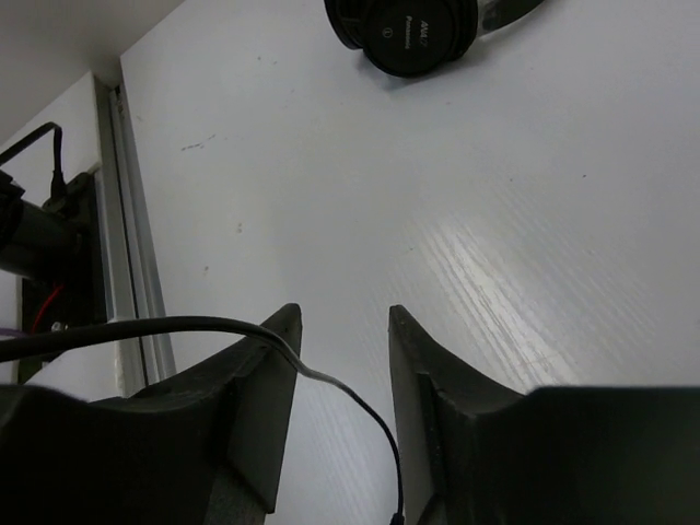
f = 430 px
less depth (the spot at (282, 422) vs the spot at (129, 366)) ... the spot at (282, 422)
camera range to the spot at (509, 194) ... 24.8 cm
real distance the spot at (129, 366) to the spot at (181, 336) ... 5.0 cm
farthest of the spot at (447, 419) and the spot at (283, 224) ... the spot at (283, 224)
front-most of the spot at (181, 336), the spot at (610, 148) ... the spot at (610, 148)
